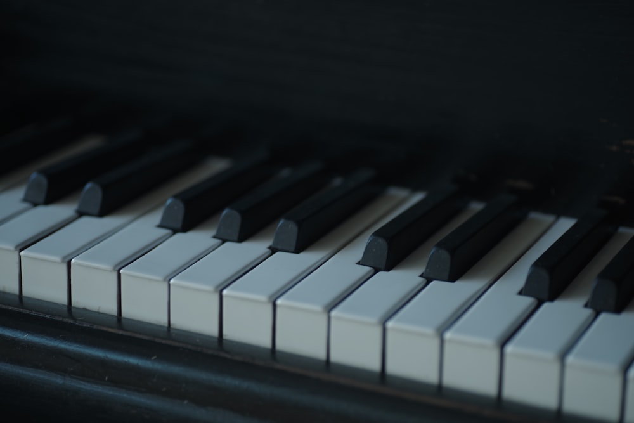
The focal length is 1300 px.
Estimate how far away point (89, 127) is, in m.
0.771
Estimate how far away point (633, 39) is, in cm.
61.2
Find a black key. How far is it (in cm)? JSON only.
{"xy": [82, 167], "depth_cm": 69.6}
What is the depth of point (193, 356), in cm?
56.7
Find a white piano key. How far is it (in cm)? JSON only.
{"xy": [87, 236], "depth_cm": 62.6}
